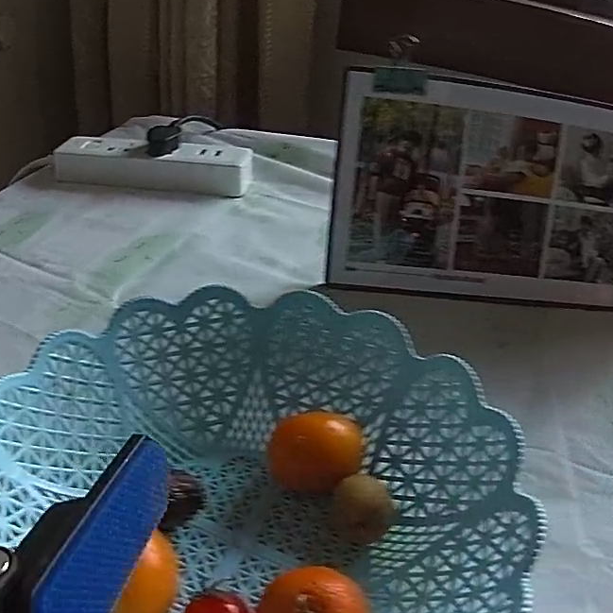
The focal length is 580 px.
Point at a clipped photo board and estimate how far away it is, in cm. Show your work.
Location: (469, 188)
Opposite edges: (523, 301), (541, 94)
Apparent span = √((541 − 523)² + (301 − 94)²) = 208 px
Physical span ≈ 14.2 cm
Depth = focal length × physical span ÷ apparent span = 580 × 14.2 ÷ 208 = 39.6 cm
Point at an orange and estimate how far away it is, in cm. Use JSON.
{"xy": [312, 610], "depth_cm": 16.5}
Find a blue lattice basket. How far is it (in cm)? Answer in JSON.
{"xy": [202, 376], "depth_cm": 26.8}
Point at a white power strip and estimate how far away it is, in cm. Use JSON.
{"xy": [102, 162], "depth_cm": 46.4}
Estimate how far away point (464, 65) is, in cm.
77.2
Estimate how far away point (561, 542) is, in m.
0.238
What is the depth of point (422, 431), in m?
0.250
